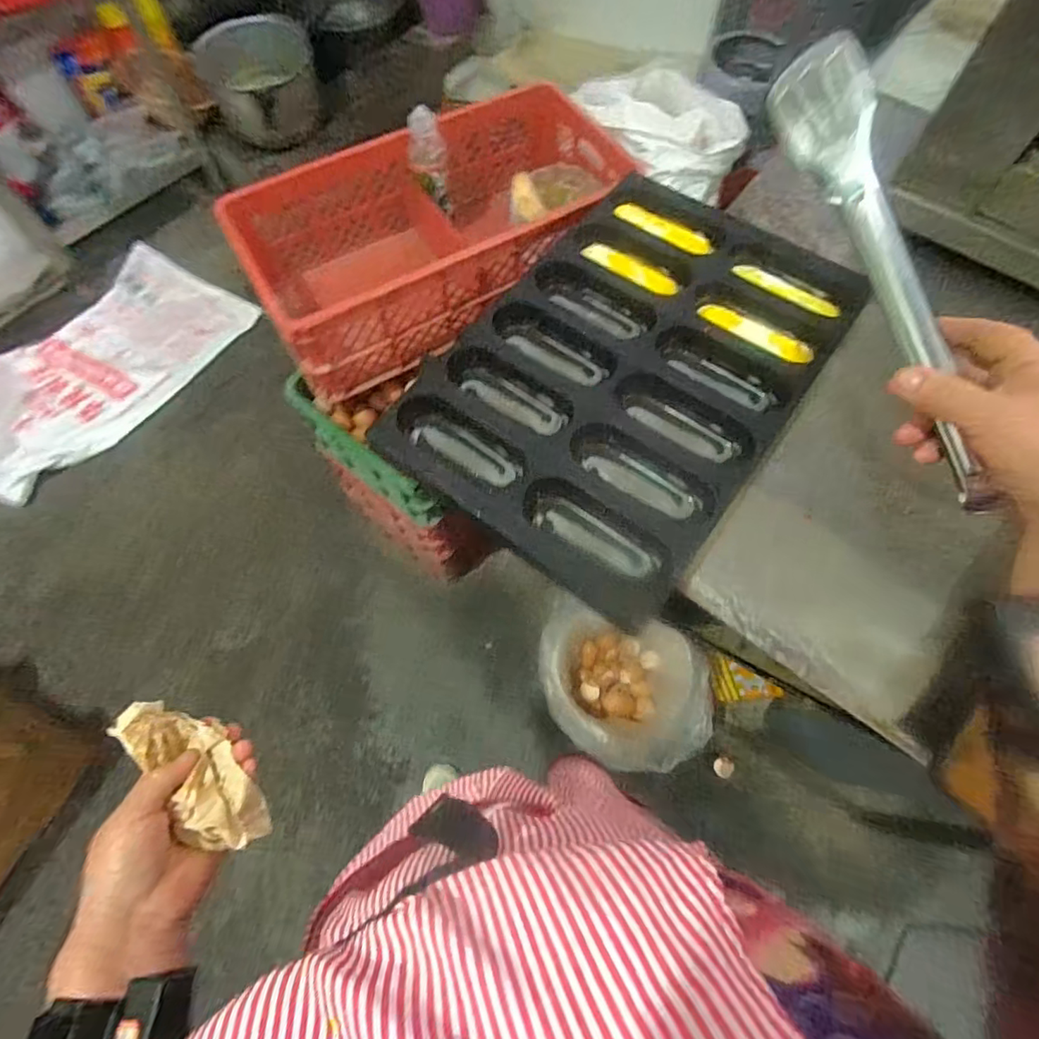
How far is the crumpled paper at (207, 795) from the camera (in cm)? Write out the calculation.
Opposite edges: (144, 701), (241, 850)
Physical size ≈ 12.5 cm
Size in pixels = √((241 − 144)² + (850 − 701)²) = 178 px
Focal length ≈ 550 px
Depth = focal length × physical size ÷ size in pixels = 550 × 12.5 ÷ 178 = 38.6 cm
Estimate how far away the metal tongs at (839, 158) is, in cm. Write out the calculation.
Opposite edges: (826, 36), (966, 509)
Physical size ≈ 28.9 cm
Size in pixels = √((966 − 826)² + (509 − 36)²) = 493 px
Depth = focal length × physical size ÷ size in pixels = 550 × 28.9 ÷ 493 = 32.2 cm
